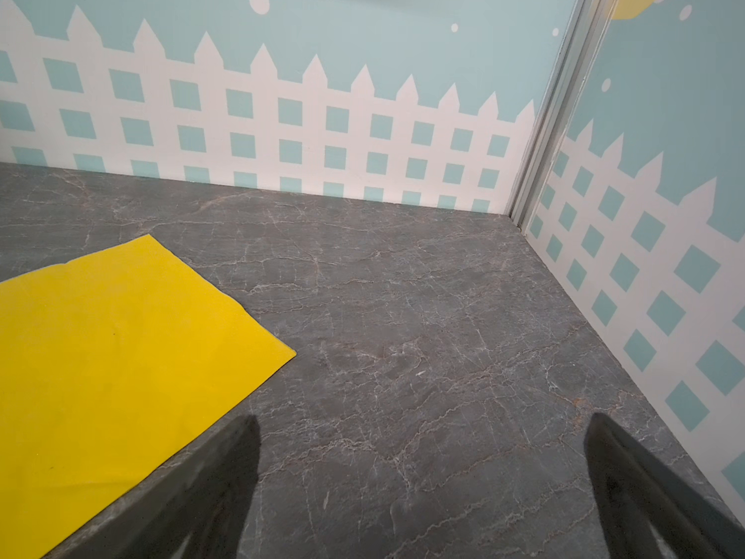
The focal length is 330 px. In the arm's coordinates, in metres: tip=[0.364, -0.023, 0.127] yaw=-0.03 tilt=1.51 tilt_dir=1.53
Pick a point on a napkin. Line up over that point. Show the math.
Napkin: at (82, 365)
Spot straight below the gripper: below the picture
Gap right in the picture ≈ -0.196 m
Gap up in the picture ≈ 0.094 m
Picture right, in the arm's axes = (cos(yaw), sin(yaw)) = (cos(-0.03), sin(-0.03)) = (1.000, -0.030)
Picture up, in the arm's axes = (-sin(yaw), cos(yaw)) = (0.030, 1.000)
Move = gap right × picture right + gap up × picture up = -0.196 × (1.000, -0.030) + 0.094 × (0.030, 1.000) = (-0.193, 0.100) m
Target = tip + move = (0.364, -0.023) + (-0.193, 0.100) = (0.171, 0.077) m
Distance to move = √((-0.193)² + 0.100²) = 0.217 m
Lined up already (within 0.02 m)? 0.217 ≥ 0.02, so no
